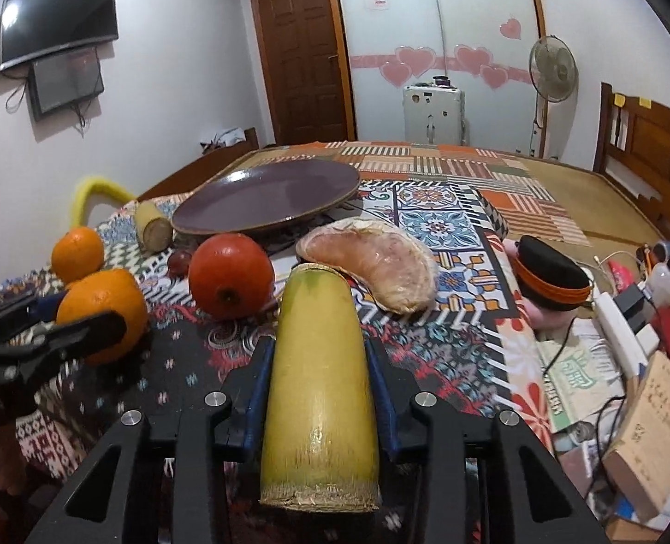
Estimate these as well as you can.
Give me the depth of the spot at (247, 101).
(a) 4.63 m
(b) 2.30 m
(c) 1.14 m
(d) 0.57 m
(b) 2.30 m
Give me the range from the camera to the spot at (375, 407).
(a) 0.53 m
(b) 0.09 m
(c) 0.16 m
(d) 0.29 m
(b) 0.09 m
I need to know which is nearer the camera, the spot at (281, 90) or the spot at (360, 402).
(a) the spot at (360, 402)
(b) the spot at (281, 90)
(a) the spot at (360, 402)
